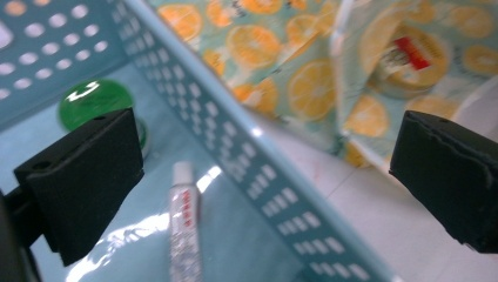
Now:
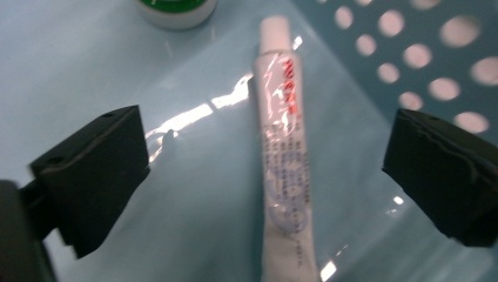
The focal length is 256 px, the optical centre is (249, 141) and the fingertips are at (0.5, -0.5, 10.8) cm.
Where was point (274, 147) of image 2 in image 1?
[175, 250]
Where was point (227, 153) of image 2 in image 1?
[150, 254]
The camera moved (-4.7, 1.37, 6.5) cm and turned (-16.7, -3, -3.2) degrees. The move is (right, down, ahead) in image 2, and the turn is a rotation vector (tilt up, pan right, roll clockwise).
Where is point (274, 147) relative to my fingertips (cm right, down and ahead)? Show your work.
In image 1: (175, 250)
Lens distortion: small
With the camera's turn undone = (175, 250) rotated by (16.7, 3, 3.2) degrees = (191, 165)
Disparity in x = 191 - 274 = -83 px
Pixels from centre = 191 - 249 = -58 px
Depth = (focal length × move right - pixels from centre × move ahead) / disparity = (256 × (-4.7) - (-58) × 6.5) / (-83) = (-1203.2 - (-377)) / (-83) = -826.2 / (-83) = 10.0 cm
Right of the camera = (x - centre x) × depth / focal length = (274 - 249) × 10.0 / 256 = 1.0 cm
Down from the camera = (y - centre y) × depth / focal length = (147 - 141) × 10.0 / 256 = 0.2 cm
From the fingertips = (right, down, depth) - fingertips = (1.0, 0.2, 10.0) - (0.5, -0.5, 10.8) = (0.5, 0.7, -0.8) cm
Between the fingers? yes
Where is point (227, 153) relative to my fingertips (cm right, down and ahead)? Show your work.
In image 1: (150, 254)
Lens distortion: small
With the camera's turn undone = (150, 254) rotated by (16.7, 3, 3.2) degrees = (168, 167)
Disparity in x = 168 - 227 = -59 px
Pixels from centre = 168 - 249 = -81 px
Depth = (focal length × move right - pixels from centre × move ahead) / disparity = (256 × (-4.7) - (-81) × 6.5) / (-59) = (-1203.2 - (-526.5)) / (-59) = -676.7 / (-59) = 11.5 cm
Right of the camera = (x - centre x) × depth / focal length = (227 - 249) × 11.5 / 256 = -1.0 cm
Down from the camera = (y - centre y) × depth / focal length = (153 - 141) × 11.5 / 256 = 0.5 cm
From the fingertips = (right, down, depth) - fingertips = (-1.0, 0.5, 11.5) - (0.5, -0.5, 10.8) = (-1.5, 1.0, 0.7) cm
Between the fingers? maybe
